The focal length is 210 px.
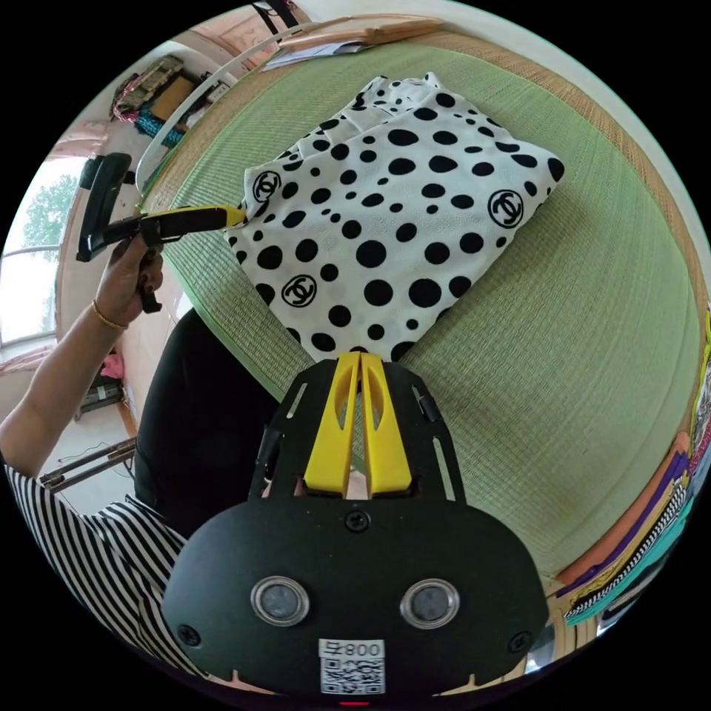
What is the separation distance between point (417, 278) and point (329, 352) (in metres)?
0.08

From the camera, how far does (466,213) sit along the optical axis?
0.11m

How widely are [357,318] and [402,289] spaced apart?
0.125 feet

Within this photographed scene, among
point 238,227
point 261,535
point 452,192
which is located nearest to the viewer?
point 261,535

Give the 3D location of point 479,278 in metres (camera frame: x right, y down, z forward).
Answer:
(0.087, -0.059, 0.126)

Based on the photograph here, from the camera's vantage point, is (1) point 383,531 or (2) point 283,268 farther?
(2) point 283,268

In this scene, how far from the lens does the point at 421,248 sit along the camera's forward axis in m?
0.13

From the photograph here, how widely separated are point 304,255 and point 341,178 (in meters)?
0.07

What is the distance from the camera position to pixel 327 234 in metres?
0.14

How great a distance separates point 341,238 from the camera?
5.43 inches

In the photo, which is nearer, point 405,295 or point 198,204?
point 405,295

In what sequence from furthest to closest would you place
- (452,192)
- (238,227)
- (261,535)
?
(238,227) > (452,192) > (261,535)

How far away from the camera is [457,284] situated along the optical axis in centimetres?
12.6

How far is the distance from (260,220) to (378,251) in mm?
114

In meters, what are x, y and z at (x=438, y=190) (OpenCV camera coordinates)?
(0.059, -0.124, 0.113)

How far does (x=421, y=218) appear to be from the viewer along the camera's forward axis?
12.1cm

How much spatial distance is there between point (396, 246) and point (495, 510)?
0.869ft

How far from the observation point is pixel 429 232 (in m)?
0.12

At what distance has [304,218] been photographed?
0.14m

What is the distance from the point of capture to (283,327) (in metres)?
0.16

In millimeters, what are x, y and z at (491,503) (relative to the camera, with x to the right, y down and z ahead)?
(138, 145, 155)

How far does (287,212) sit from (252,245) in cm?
4.3

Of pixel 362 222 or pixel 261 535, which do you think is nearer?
pixel 261 535
